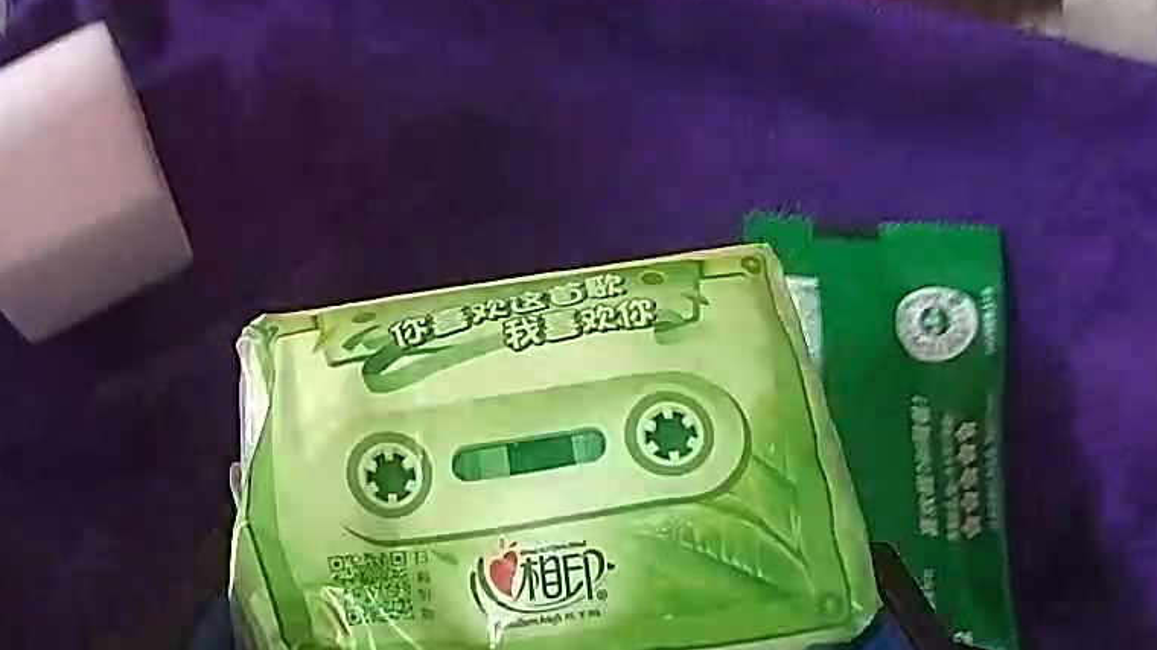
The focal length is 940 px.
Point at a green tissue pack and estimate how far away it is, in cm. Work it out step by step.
Location: (530, 507)
Edge pixels: (233, 553), (844, 462)
Size in pixels = sqrt((844 - 233)**2 + (553 - 462)**2) = 618 px
Real size ~ 7.2 cm
Depth = focal length * real size / size in pixels = 940 * 7.2 / 618 = 11.0 cm
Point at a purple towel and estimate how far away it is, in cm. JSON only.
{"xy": [378, 101], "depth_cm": 23.4}
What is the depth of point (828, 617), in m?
0.097
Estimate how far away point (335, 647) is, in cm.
9.7
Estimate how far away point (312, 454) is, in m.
0.107
